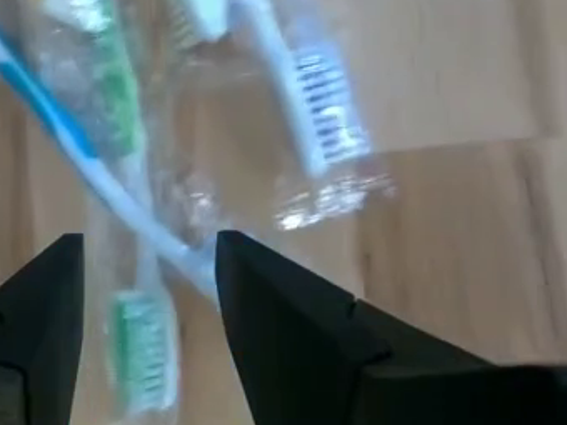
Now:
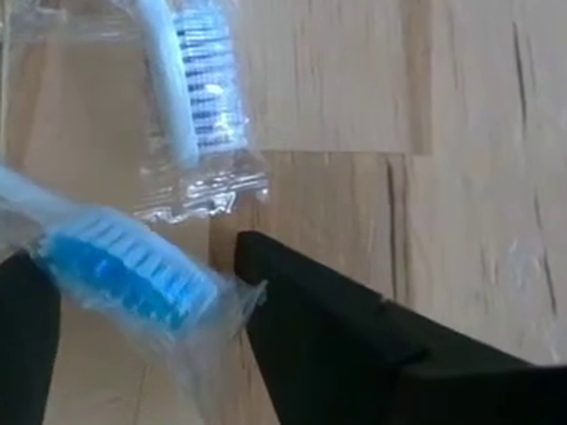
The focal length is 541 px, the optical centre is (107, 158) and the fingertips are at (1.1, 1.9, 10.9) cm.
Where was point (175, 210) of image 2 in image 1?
[312, 210]
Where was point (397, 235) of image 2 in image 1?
[539, 218]
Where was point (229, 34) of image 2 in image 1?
[340, 63]
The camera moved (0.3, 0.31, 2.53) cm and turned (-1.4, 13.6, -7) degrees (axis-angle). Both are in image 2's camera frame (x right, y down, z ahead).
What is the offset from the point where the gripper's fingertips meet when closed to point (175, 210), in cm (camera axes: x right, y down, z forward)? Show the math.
In image 1: (312, 210)
Lens distortion: small
Without the rotation = (312, 210) rotated by (1.4, -13.6, 7) degrees = (168, 210)
Disparity in x = 168 − 175 = -7 px, too small to triangulate
Estimated depth ≈ 10.8 cm
Right of the camera = (x − centre x) × depth / focal length = (175 − 107) × 10.8 / 541 = 1.4 cm
Down from the camera = (y − centre y) × depth / focal length = (210 − 158) × 10.8 / 541 = 1.0 cm
Offset = (right, down, depth) − fingertips = (1.4, 1.0, 10.8) − (1.1, 1.9, 10.9) = (0.3, -0.9, -0.1) cm
Between the fingers? yes
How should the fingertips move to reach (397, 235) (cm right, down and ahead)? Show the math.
In image 1: (539, 218)
Lens distortion: small
Without the rotation = (539, 218) rotated by (1.4, -13.6, 7) degrees = (351, 235)
Disparity in x = 351 − 397 = -46 px
Pixels from centre = 351 − 107 = 244 px
Depth = (focal length × move right − pixels from centre × move ahead) / disparity = (541 × 0.3 − 244 × 2.53) / (-46) = (162.3 − 617.32) / (-46) = -455.02 / (-46) = 9.9 cm
Right of the camera = (x − centre x) × depth / focal length = (397 − 107) × 9.9 / 541 = 5.3 cm
Down from the camera = (y − centre y) × depth / focal length = (235 − 158) × 9.9 / 541 = 1.4 cm
Offset = (right, down, depth) − fingertips = (5.3, 1.4, 9.9) − (1.1, 1.9, 10.9) = (4.2, -0.5, -1.0) cm
Between the fingers? maybe
